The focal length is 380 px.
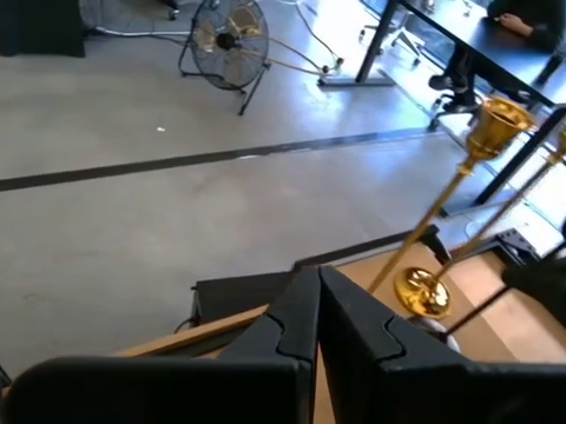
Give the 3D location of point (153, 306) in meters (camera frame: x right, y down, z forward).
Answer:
(-0.465, 0.341, 1.360)

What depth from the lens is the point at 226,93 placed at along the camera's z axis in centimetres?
245.5

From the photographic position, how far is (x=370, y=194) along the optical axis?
213.6 cm

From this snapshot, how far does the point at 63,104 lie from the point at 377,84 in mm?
2298

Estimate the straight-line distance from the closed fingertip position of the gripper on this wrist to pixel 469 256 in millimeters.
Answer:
696

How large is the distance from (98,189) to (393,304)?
61.76 inches

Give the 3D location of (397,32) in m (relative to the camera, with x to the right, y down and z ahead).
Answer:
(1.111, -1.742, 3.700)

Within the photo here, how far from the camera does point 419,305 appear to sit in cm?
41.1

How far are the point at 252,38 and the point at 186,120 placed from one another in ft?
1.989

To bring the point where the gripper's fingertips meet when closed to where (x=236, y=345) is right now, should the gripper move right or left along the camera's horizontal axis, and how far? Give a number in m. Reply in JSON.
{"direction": "left", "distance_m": 0.017}

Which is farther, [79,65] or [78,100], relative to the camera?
[79,65]

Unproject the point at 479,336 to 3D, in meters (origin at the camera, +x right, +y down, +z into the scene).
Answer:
(0.211, 0.134, 0.408)

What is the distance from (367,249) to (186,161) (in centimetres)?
164.5

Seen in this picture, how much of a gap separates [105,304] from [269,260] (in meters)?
0.657

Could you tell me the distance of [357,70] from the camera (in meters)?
3.158

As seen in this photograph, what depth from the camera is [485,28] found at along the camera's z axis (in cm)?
218.3

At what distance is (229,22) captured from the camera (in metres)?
2.184

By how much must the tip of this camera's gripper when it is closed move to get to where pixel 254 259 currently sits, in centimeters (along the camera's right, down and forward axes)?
(-13.2, 18.2, 150.8)

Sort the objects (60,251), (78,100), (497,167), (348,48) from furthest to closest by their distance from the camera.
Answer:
(348,48), (497,167), (78,100), (60,251)

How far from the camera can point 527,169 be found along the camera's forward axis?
95.73 inches

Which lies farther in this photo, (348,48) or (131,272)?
(348,48)

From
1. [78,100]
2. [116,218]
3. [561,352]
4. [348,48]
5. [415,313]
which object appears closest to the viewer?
[415,313]

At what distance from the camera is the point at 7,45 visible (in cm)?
211.1

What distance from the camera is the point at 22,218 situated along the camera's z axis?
1.463 metres

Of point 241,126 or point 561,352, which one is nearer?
point 561,352

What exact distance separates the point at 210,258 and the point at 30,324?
65.2 cm

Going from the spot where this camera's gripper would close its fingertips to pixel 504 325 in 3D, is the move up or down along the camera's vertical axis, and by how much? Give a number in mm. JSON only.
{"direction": "down", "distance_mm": 166}
